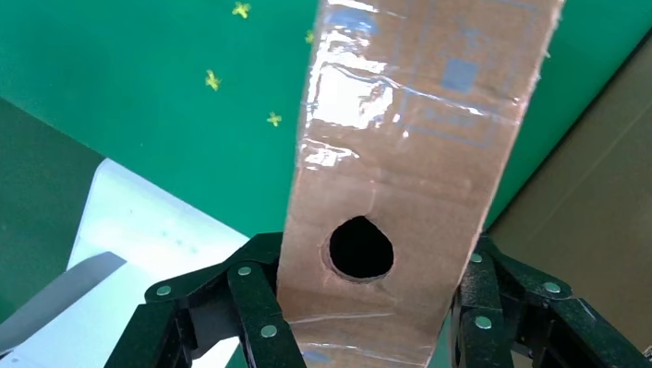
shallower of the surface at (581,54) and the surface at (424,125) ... The surface at (424,125)
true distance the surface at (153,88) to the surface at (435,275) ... 0.296 m
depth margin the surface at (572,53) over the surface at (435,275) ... 0.139 m
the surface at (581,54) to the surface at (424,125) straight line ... 0.215 m
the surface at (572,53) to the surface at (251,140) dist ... 0.237 m
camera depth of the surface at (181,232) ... 0.395 m
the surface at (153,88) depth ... 0.334 m
